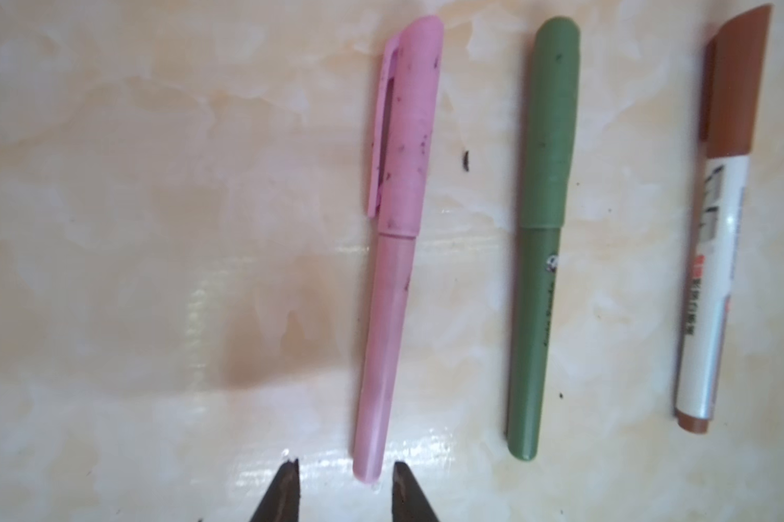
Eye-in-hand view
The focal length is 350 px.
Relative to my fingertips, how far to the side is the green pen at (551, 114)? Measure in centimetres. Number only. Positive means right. 6.6
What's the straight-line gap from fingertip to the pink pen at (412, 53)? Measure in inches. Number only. 4.5
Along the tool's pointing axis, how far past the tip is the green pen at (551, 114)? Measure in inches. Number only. 2.2
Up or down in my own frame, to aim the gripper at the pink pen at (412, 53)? up
